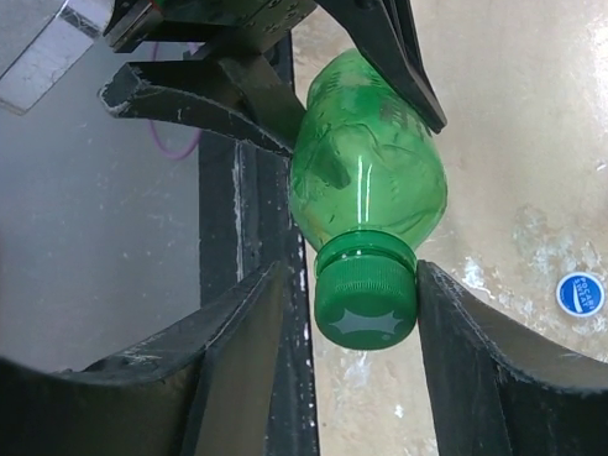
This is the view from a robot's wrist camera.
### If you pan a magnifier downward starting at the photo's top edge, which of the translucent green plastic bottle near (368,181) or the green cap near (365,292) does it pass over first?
the translucent green plastic bottle

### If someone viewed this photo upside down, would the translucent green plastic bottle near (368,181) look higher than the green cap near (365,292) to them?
no

